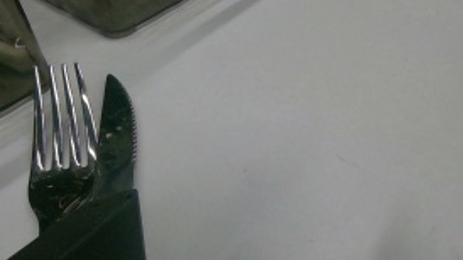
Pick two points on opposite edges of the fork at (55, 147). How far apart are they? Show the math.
Actual size ~ 2.4 cm
Endpoints: (32, 147), (95, 147)
Size in pixels = 95 - 32 = 63 px
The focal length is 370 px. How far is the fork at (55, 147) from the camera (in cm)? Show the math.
Distance from the camera = focal length * actual size / size in pixels = 370 * 2.4 / 63 = 14.1 cm
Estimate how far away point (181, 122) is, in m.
0.164
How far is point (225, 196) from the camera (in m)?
0.144
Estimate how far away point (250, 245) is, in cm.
13.4
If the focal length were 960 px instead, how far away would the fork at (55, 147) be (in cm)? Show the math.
Distance from the camera = focal length * actual size / size in pixels = 960 * 2.4 / 63 = 36.6 cm
